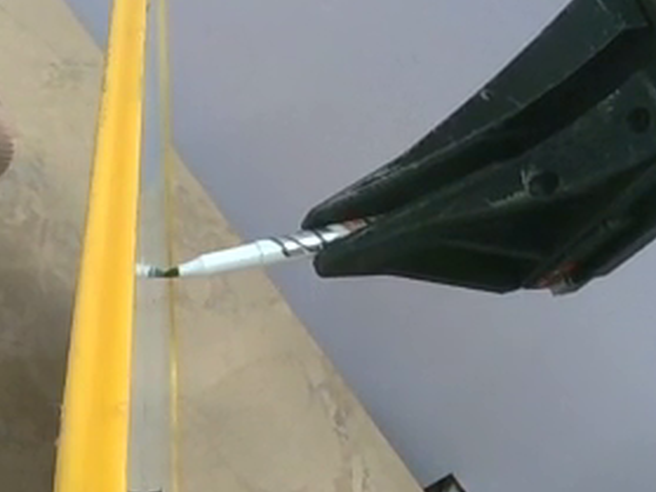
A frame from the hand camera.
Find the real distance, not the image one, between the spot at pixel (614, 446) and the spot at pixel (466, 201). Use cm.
~46.6 centimetres

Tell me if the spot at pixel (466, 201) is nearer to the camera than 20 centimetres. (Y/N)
N

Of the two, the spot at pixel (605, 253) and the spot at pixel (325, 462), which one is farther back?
The spot at pixel (325, 462)

